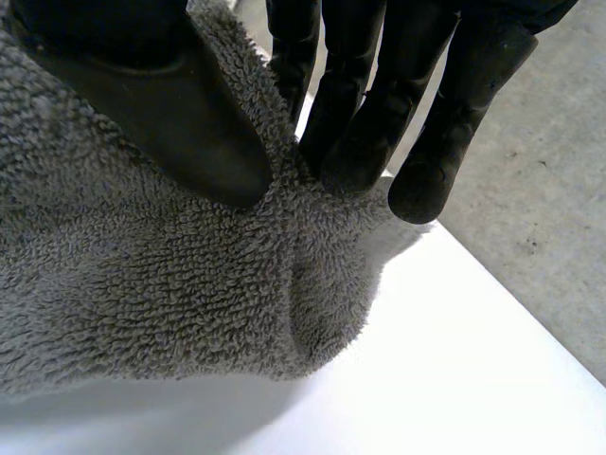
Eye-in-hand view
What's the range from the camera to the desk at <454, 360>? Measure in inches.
Its depth is about 16.5 in.

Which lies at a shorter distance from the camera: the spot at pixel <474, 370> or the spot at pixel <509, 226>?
The spot at pixel <474, 370>.

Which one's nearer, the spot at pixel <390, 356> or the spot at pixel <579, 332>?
The spot at pixel <390, 356> is closer to the camera.

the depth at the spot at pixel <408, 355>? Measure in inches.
It's about 15.5 in away.

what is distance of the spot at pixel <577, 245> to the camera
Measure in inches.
It's roughly 20.1 in from the lens.

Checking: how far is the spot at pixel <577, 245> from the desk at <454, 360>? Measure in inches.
Estimated: 10.2 in.

